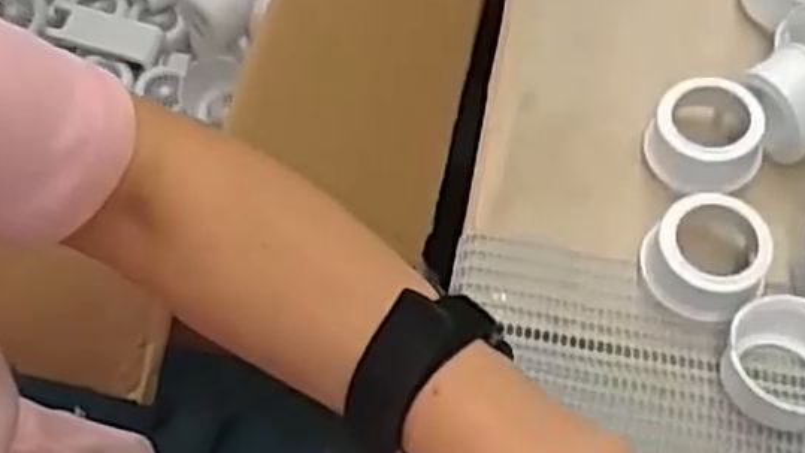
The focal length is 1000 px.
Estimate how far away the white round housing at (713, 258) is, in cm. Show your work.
Opposite edges: (637, 258), (773, 258)
True span ≈ 5.9 cm
Span in pixels = 773 - 637 = 136 px
Depth = focal length × true span / span in pixels = 1000 × 5.9 / 136 = 43.4 cm
